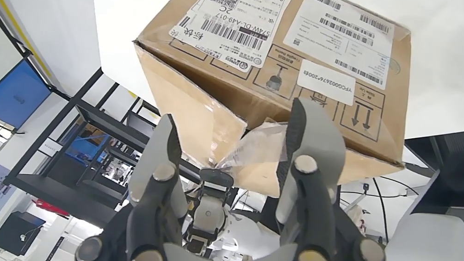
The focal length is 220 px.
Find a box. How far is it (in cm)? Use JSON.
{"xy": [246, 39], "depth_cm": 18.8}
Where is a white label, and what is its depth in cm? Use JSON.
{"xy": [328, 29], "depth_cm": 20.9}
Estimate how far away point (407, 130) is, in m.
0.366
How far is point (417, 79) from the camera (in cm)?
28.1
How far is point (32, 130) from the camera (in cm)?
321.7
